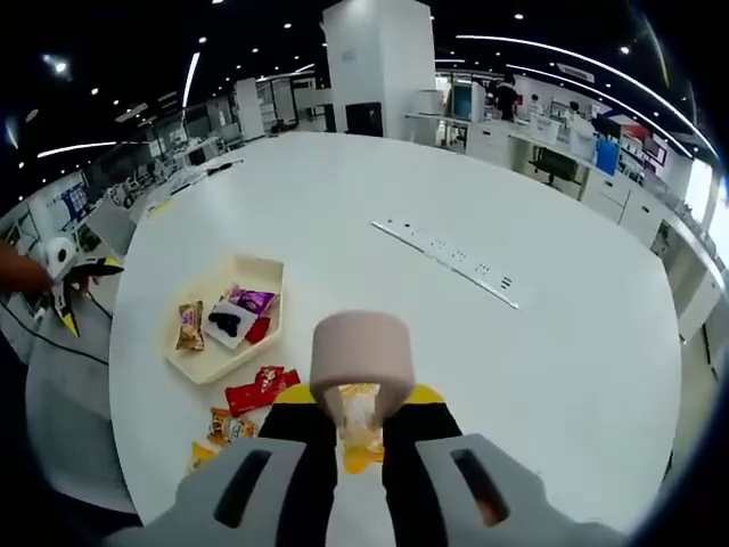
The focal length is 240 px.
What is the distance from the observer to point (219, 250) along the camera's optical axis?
0.437 m

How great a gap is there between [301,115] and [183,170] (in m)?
5.555

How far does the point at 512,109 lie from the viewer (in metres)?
2.754

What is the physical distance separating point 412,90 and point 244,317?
10.704 ft

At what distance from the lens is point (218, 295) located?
0.327 m

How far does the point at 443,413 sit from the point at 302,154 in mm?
1079

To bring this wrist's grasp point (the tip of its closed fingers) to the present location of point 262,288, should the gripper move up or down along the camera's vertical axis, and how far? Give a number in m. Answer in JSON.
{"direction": "up", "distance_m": 0.038}

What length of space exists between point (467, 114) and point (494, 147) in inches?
16.35

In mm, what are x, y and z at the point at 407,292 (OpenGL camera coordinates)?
(60, -21, -316)

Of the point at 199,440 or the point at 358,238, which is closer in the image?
the point at 199,440

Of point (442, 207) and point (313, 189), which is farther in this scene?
point (313, 189)

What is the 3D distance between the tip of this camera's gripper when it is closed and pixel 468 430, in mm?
137

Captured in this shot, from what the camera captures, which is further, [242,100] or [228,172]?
[242,100]

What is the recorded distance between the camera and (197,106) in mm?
4049

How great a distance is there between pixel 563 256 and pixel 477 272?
0.210 metres

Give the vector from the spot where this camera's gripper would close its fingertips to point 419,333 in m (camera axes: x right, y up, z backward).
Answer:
(0.056, -0.010, -0.140)

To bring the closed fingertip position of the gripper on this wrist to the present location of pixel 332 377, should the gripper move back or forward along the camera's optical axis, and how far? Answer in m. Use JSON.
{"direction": "back", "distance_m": 0.070}

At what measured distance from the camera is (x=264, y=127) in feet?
17.120

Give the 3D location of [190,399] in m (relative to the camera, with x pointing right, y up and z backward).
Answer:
(-0.208, -0.150, -0.211)

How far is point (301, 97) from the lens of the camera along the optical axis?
496.1cm

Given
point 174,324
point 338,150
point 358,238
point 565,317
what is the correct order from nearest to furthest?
point 565,317 → point 174,324 → point 358,238 → point 338,150

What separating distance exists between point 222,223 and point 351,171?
402mm

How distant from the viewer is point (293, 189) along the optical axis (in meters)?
0.624

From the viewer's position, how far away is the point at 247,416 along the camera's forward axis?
0.650 ft

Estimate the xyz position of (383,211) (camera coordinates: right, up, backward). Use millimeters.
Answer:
(44, 134, -482)

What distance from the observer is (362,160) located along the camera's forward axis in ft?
2.536

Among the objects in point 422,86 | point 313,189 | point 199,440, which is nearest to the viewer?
point 199,440
